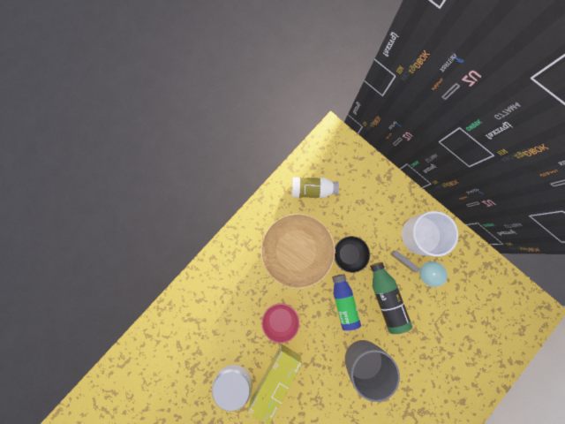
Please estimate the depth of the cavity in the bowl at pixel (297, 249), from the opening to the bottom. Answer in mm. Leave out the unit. 78
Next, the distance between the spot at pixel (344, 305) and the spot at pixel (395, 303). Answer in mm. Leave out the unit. 107
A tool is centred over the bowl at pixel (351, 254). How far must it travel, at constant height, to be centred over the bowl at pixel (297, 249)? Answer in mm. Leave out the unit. 127
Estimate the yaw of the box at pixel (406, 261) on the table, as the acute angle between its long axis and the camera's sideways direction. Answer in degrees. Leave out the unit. 38
